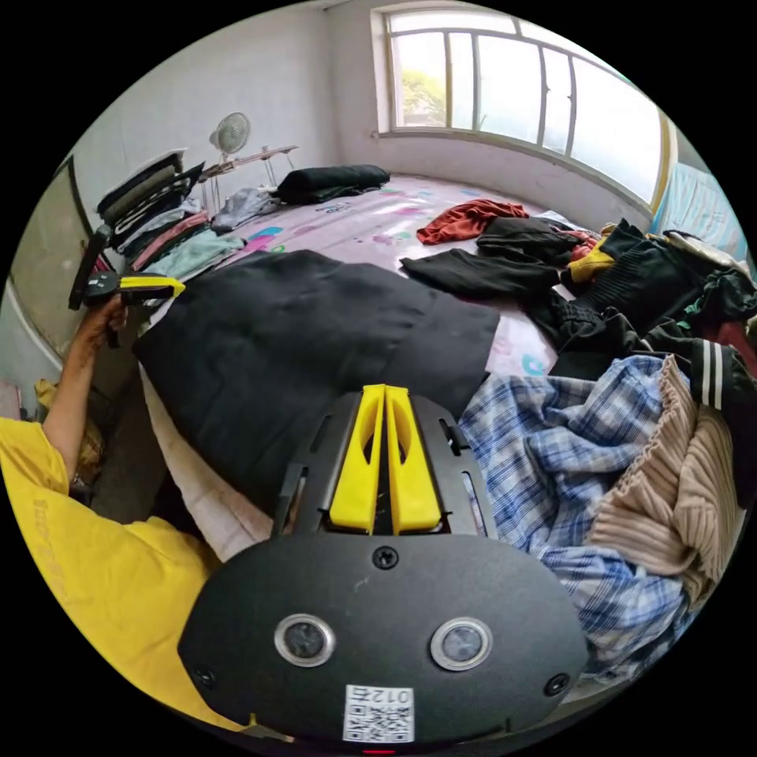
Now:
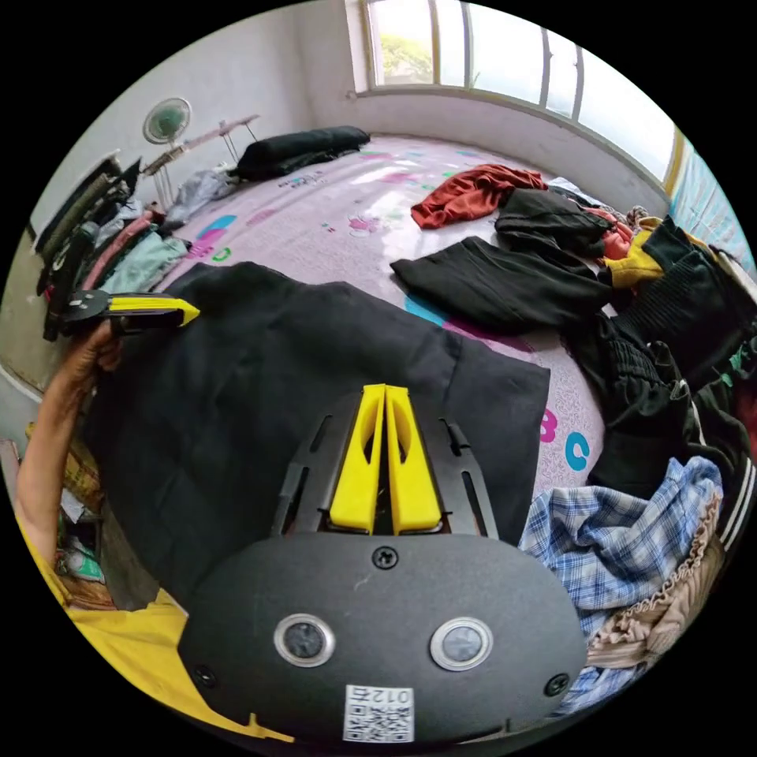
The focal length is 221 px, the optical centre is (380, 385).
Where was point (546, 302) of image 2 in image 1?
[503, 279]
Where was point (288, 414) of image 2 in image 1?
[333, 315]
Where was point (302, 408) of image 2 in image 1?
[342, 313]
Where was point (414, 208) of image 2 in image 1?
[418, 231]
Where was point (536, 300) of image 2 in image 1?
[495, 279]
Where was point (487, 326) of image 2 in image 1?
[460, 292]
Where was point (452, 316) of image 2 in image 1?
[437, 287]
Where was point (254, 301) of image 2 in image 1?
[310, 270]
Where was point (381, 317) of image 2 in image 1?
[391, 279]
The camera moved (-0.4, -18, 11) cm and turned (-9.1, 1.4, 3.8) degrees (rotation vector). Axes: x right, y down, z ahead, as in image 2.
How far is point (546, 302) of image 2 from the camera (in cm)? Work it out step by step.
In image 1: (503, 279)
Lens distortion: too large to triangulate
Depth ≈ 24.8 cm
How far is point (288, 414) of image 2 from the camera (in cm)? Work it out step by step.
In image 1: (333, 315)
Lens distortion: small
With the camera's turn undone = (333, 315) rotated by (9.1, -1.4, -3.8) degrees = (318, 277)
Disparity in y = 277 - 414 = -137 px
Pixels from centre = 277 - 385 = -108 px
Depth = (focal length * move down - pixels from centre * move ahead) / disparity = (221 * (-18) - (-108) * 11) / (-137) = (-3978 - (-1188)) / (-137) = -2790 / (-137) = 20.4 cm
